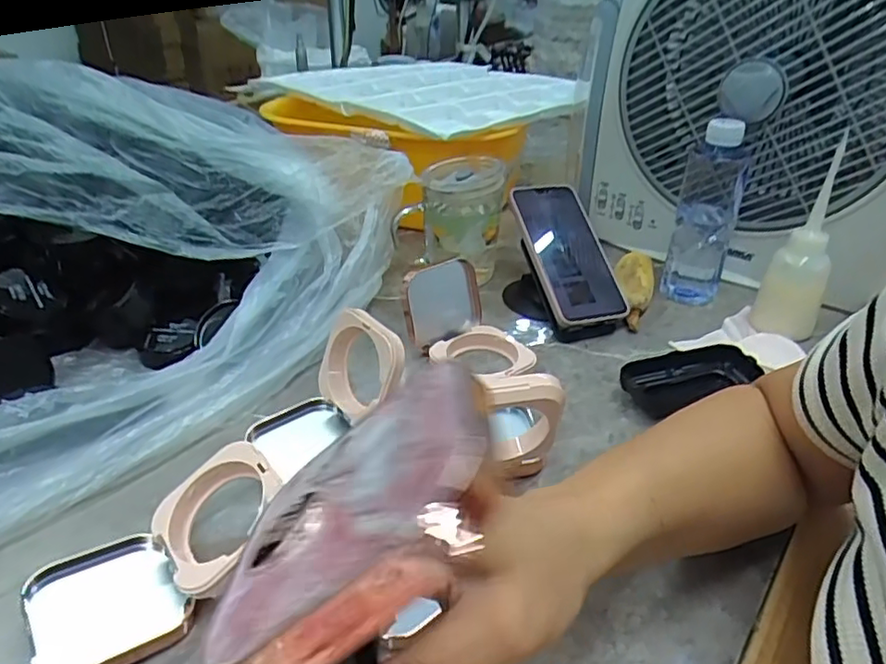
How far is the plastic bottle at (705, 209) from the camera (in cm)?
61.8
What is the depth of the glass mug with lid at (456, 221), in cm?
65.3
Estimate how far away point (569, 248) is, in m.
0.60
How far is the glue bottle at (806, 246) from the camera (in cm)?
54.5
